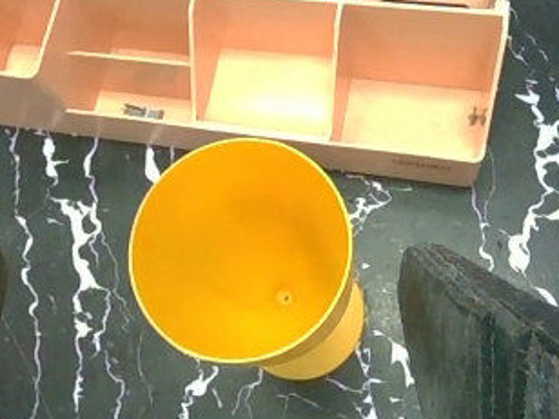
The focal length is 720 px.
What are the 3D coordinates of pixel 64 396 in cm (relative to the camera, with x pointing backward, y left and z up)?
(-41.8, 12.7, -11.0)

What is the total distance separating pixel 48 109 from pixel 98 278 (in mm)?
108

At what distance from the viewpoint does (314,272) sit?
35.2 centimetres

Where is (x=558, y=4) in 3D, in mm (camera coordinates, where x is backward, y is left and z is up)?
(-443, -171, 126)

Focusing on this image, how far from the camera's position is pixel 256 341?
325mm

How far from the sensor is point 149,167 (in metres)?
0.451

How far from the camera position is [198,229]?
303mm

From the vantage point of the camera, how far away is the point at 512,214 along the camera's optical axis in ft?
1.352

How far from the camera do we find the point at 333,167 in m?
0.430

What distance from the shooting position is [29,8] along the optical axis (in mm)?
430

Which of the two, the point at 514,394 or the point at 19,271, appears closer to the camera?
the point at 514,394

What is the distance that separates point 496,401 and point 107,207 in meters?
0.375

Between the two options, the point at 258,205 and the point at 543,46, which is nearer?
the point at 258,205

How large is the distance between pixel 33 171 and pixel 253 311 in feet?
0.652

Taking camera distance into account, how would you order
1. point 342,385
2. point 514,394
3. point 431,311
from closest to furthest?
1. point 514,394
2. point 431,311
3. point 342,385

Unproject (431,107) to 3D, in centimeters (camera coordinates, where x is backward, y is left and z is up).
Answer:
(-43.1, -9.0, 6.1)

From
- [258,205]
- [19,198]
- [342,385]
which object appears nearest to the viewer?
[258,205]

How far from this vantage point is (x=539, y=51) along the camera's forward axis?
0.437 m

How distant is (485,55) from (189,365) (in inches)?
9.39

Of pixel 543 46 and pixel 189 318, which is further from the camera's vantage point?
pixel 543 46

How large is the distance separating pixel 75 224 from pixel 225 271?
156mm

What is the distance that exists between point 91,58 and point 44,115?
0.056 metres

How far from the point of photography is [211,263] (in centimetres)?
32.1
